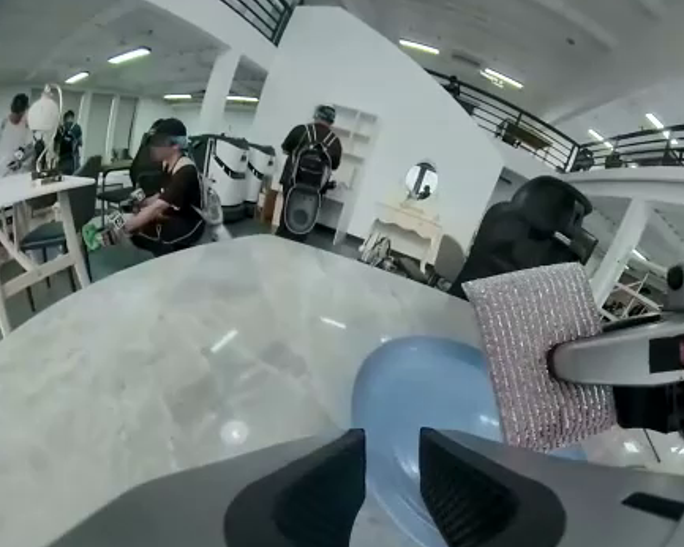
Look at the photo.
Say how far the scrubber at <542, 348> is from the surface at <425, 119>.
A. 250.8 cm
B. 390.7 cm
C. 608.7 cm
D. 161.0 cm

B

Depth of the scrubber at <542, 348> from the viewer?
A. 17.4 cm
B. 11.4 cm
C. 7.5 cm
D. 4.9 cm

B

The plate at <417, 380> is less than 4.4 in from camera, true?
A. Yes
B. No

B

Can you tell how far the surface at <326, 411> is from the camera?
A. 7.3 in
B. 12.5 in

A

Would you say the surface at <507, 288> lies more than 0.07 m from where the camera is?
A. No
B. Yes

B

